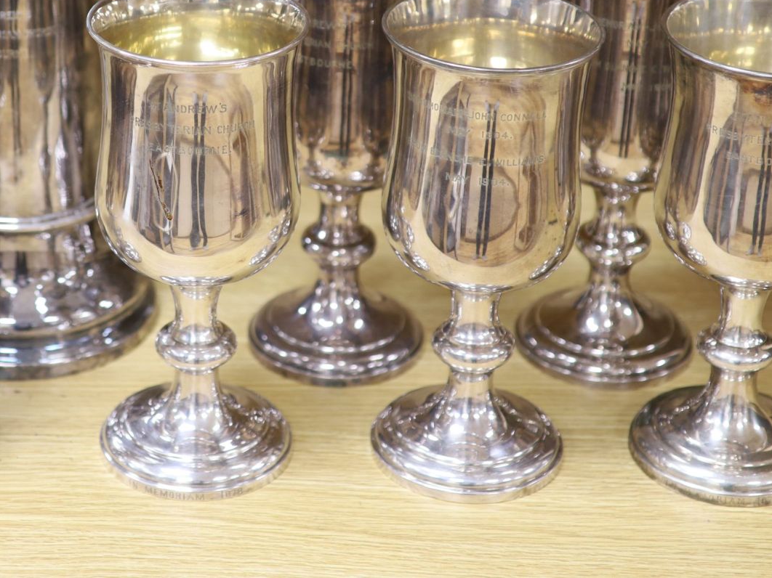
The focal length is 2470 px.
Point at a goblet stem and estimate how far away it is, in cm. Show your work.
Pixel: (728, 420)
Edges: (728, 505), (730, 287)
Apparent size = sqrt((730 - 728)^2 + (505 - 287)^2) = 218 px
Real size ≈ 8.3 cm
Distance from the camera = focal length * real size / apparent size = 2470 * 8.3 / 218 = 94.0 cm
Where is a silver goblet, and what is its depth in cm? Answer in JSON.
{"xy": [195, 211], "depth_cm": 89.7}
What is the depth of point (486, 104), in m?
0.885
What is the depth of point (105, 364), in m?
1.021
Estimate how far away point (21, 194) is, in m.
1.009
